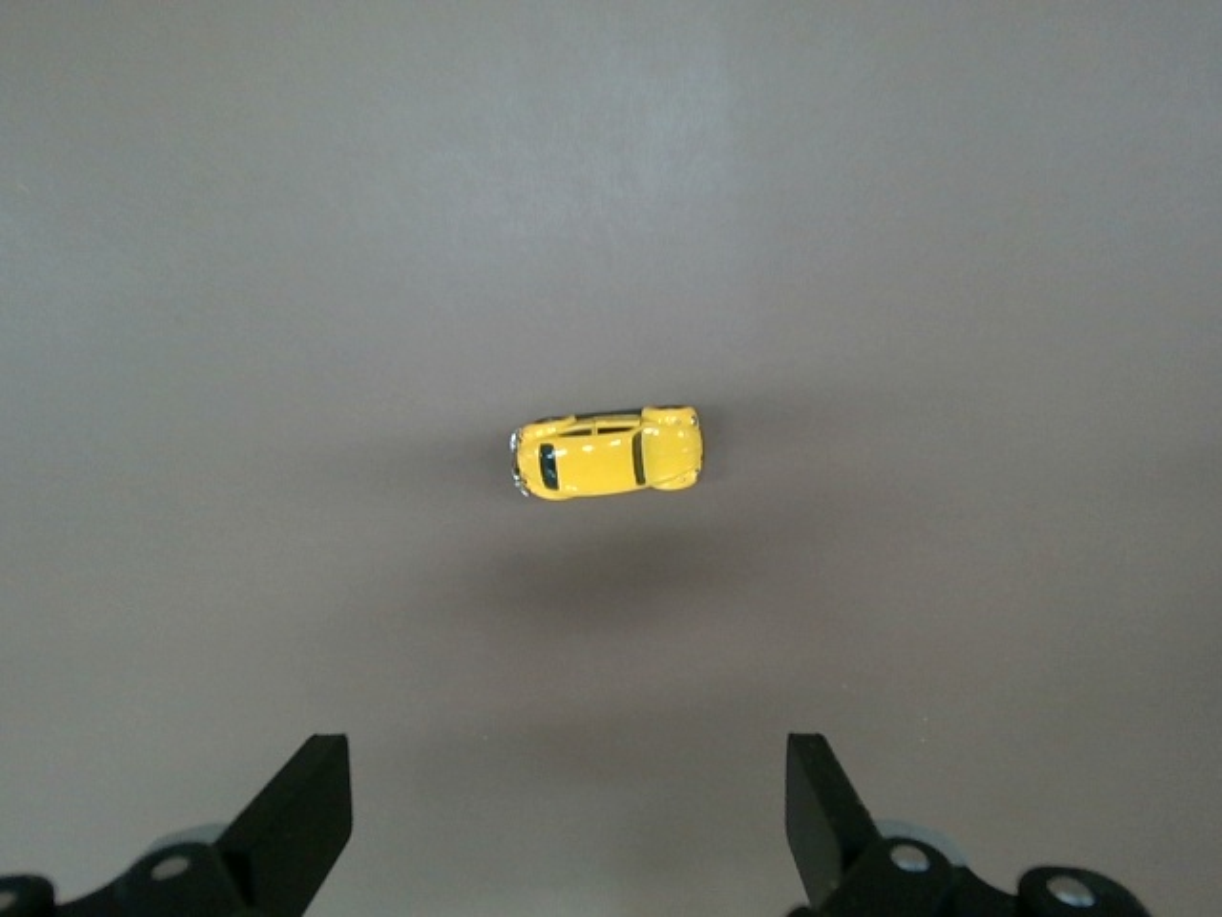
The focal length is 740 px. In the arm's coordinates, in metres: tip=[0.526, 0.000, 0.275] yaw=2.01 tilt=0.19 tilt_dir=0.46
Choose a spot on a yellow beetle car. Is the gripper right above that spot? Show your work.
Yellow beetle car: pixel (604, 453)
Where the gripper would land: (594, 456)
Error right in the image ≈ 0.005 m
Error up in the image ≈ 0.002 m
Image right, in the arm's axes = (cos(yaw), sin(yaw)) = (cos(2.01), sin(2.01)) = (-0.425, 0.905)
Image up, in the arm's axes = (-sin(yaw), cos(yaw)) = (-0.905, -0.425)
Move = error right · image right + error up · image up = 0.005 · (-0.425, 0.905) + 0.002 · (-0.905, -0.425) = (-0.004, 0.004) m
Target = tip + move = (0.526, 0.000) + (-0.004, 0.004) = (0.522, 0.004) m
Length of the move = √((-0.004)² + 0.004²) = 0.006 m
Lined up (within 0.02 m)? 0.006 < 0.02, so yes
